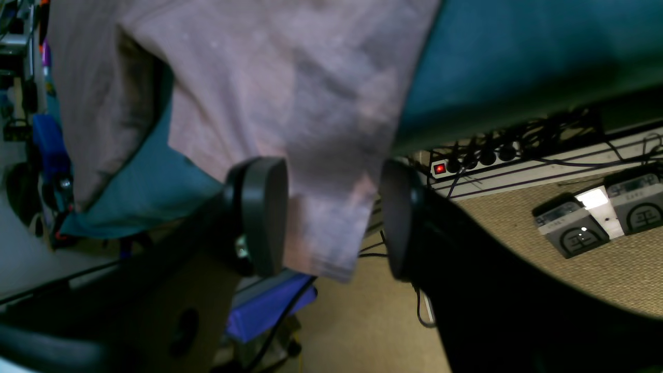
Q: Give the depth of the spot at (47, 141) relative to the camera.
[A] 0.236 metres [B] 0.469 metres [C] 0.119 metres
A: B
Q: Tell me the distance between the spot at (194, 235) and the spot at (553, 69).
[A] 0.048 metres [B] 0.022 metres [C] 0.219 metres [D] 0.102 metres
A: D
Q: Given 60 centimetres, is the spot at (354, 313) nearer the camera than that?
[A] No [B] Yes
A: A
